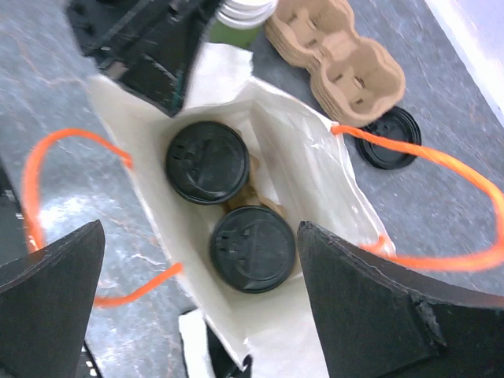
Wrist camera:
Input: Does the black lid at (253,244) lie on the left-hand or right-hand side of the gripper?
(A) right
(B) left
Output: (A)
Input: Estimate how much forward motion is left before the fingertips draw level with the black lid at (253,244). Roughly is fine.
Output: 4 in
